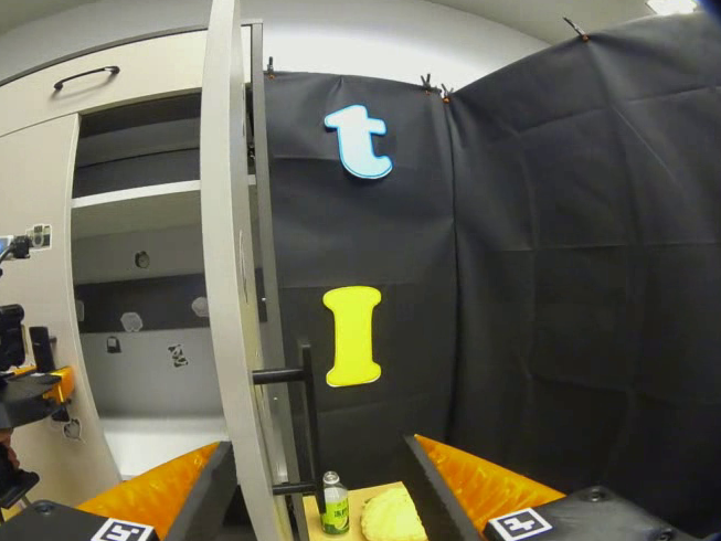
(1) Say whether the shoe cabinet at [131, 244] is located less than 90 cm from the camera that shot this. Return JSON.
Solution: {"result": true}
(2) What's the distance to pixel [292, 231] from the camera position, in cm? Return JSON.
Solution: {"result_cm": 87.7}
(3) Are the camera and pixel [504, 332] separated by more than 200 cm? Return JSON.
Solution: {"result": false}
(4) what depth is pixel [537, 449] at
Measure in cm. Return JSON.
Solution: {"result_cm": 80.3}
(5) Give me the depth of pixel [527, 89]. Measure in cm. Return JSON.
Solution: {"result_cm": 87.0}
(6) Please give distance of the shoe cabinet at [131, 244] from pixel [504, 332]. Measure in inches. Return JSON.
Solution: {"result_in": 39.7}
